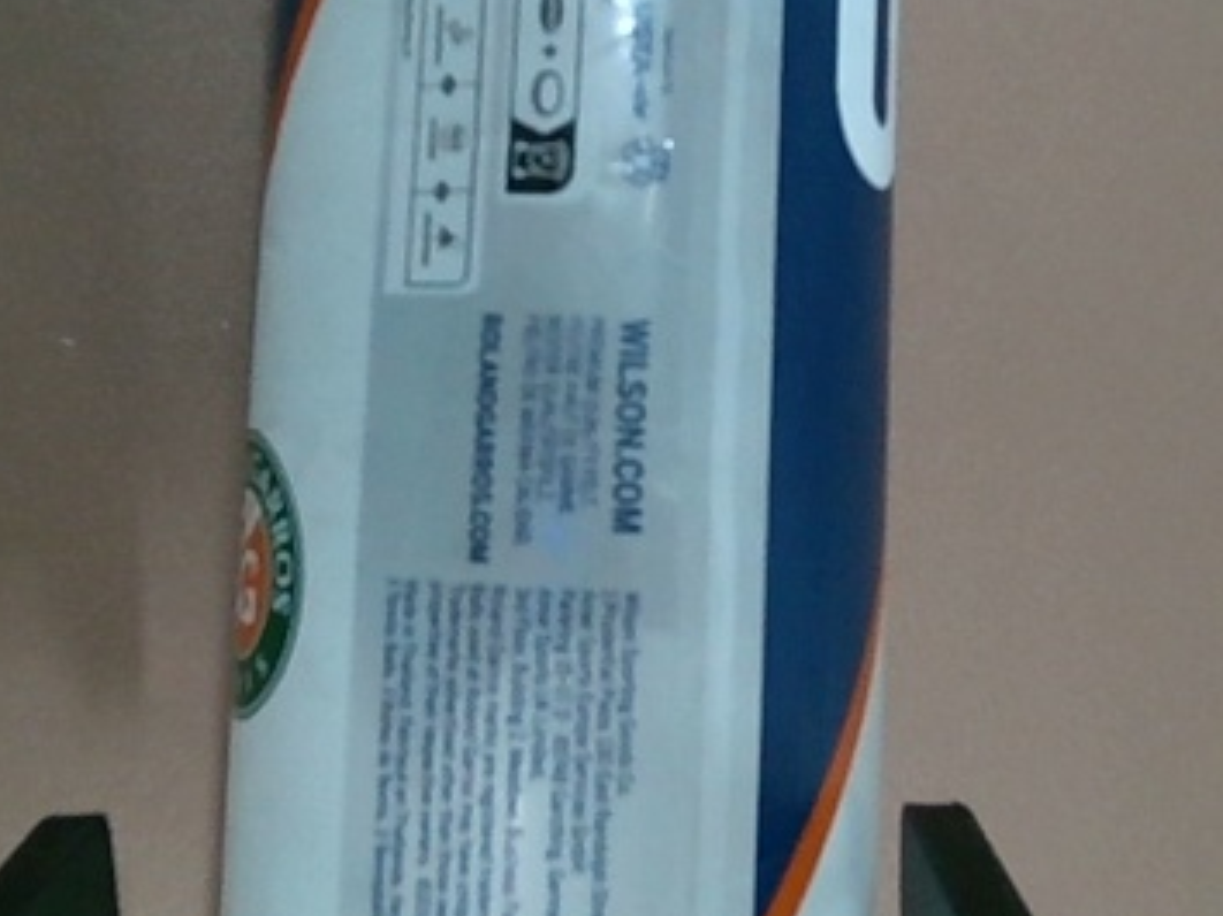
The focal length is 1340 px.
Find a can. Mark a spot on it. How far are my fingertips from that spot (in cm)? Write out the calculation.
Where the fingertips would meet: at (511, 852), depth: about 16.4 cm
Can: at (557, 737), depth: about 13.8 cm
Ahead = object depth - fingertip depth = 13.8 - 16.4 = -2.6 cm
Right of the fingertips: about 0.7 cm
Down from the fingertips: about -2.1 cm
Straight-line distance = sqrt(ahead^2 + right^2 + down^2) = sqrt((-2.6)^2 + 0.7^2 + (-2.1)^2) = 3.4 cm
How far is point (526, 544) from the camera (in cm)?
14.0
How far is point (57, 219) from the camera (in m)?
0.186
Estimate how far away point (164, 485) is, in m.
0.185
